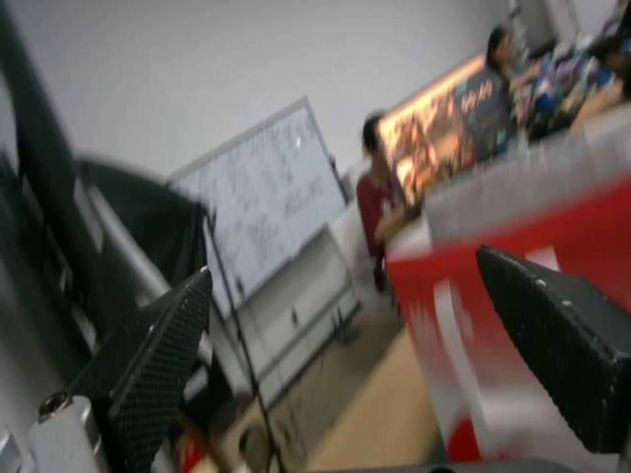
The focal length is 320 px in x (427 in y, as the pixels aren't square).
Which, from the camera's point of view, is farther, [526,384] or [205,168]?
[205,168]

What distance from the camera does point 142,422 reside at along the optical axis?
0.260 feet

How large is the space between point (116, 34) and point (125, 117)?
0.439 m

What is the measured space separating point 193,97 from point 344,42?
1.390 meters

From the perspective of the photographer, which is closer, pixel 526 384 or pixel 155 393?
pixel 155 393

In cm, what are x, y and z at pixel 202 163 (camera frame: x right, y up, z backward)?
(-83.2, 43.6, -234.4)

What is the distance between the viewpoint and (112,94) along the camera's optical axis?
7.016ft

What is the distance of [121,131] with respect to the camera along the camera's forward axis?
2.152 m

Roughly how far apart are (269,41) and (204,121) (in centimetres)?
76.1

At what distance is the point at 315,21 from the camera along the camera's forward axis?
108.98 inches

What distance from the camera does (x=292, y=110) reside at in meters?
2.658

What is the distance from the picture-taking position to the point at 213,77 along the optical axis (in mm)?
2411

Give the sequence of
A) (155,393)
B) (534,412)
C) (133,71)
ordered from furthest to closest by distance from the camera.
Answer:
1. (133,71)
2. (534,412)
3. (155,393)

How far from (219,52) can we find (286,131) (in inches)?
26.89

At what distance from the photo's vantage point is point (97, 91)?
2106 millimetres

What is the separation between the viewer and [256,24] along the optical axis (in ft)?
8.404

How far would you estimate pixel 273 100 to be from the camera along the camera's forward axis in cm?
259.7

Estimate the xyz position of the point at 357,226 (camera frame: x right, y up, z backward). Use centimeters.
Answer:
(28.5, 7.3, -211.2)

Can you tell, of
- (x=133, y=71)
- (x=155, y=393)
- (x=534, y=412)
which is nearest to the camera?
(x=155, y=393)

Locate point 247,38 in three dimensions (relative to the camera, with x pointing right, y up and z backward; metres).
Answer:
(-0.540, 1.223, -2.531)

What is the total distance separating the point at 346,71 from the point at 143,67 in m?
1.647

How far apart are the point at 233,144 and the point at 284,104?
0.508 metres
